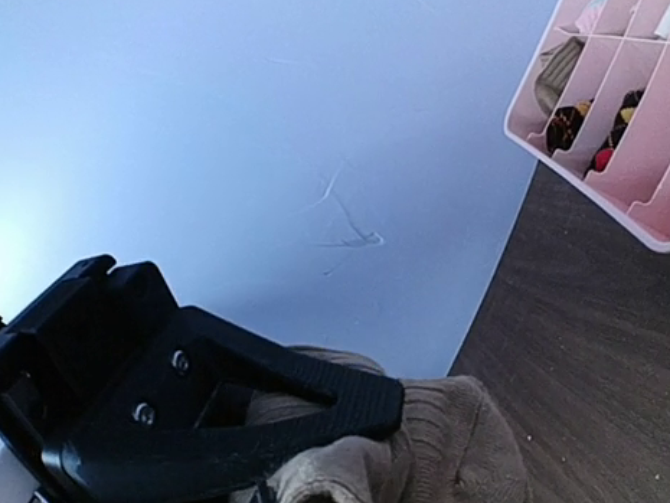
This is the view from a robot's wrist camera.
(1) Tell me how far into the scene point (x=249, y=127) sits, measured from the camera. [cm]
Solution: 56.1 centimeters
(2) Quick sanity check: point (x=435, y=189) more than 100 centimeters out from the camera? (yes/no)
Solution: no
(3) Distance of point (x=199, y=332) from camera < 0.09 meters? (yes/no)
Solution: no
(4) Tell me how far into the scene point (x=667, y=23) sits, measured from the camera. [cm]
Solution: 27.4 centimeters
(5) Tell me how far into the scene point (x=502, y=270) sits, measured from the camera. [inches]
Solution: 20.8 inches
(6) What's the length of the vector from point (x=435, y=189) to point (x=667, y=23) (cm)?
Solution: 34.9 centimeters
